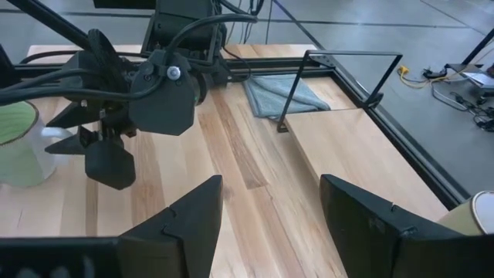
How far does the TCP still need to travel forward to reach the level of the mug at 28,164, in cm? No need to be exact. approximately 20 centimeters
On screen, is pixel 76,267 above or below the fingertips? below
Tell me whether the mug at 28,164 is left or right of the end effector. left
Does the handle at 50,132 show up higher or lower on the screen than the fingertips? higher
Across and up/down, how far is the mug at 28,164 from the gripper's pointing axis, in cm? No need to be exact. left 30 centimeters; down 9 centimeters
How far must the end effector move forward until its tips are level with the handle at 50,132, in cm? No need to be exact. approximately 20 centimeters
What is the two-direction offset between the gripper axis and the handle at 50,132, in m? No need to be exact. left 0.26 meters; down 0.05 meters
